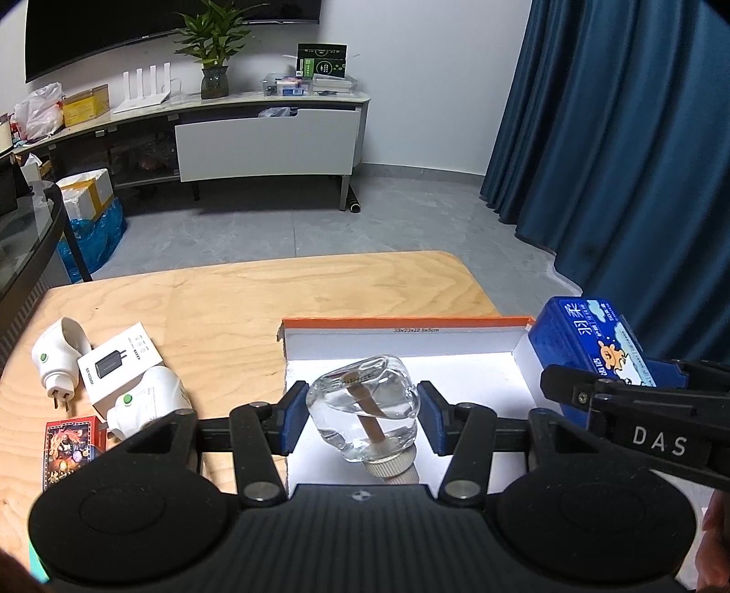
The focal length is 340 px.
**Which one is more distant from the lens: the surface at (99, 423) or the surface at (321, 288)?**
surface at (321, 288)

**Please compare the surface at (521, 159) and the surface at (618, 261) and say which is nearer to the camera.**
surface at (618, 261)

**Please compute the straight-line distance between the surface at (618, 261) and the surface at (521, 159). Measure in metres. Digits only.**
0.636

**What's the range from the camera to the surface at (184, 261), in metres? Digits only.**
0.978

**Give the depth of the surface at (497, 399) relative to the camera. Measure in metres. Digits only.**
0.285

